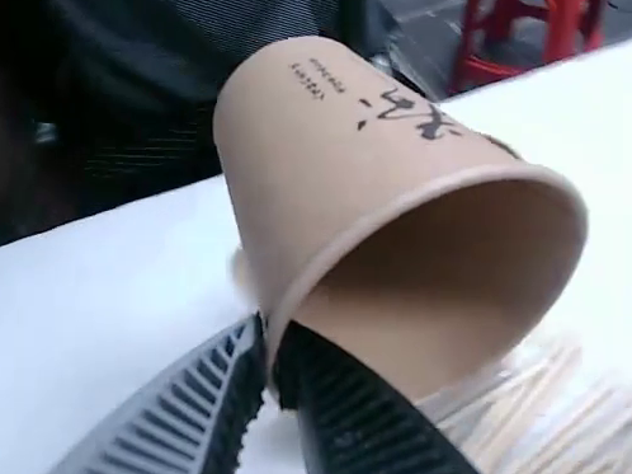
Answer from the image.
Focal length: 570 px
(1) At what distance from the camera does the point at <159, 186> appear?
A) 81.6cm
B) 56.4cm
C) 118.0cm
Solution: A
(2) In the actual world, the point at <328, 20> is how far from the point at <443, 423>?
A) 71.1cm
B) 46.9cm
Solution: B
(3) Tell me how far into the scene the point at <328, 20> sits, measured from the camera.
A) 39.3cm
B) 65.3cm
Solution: B
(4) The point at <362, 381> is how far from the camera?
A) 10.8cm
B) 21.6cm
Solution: A
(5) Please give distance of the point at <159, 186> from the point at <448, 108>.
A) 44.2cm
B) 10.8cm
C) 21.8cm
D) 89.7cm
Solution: A
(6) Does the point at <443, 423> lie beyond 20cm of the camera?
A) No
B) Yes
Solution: B
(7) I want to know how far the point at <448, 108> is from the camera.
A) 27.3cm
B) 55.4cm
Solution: B
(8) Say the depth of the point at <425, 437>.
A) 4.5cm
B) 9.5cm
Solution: B
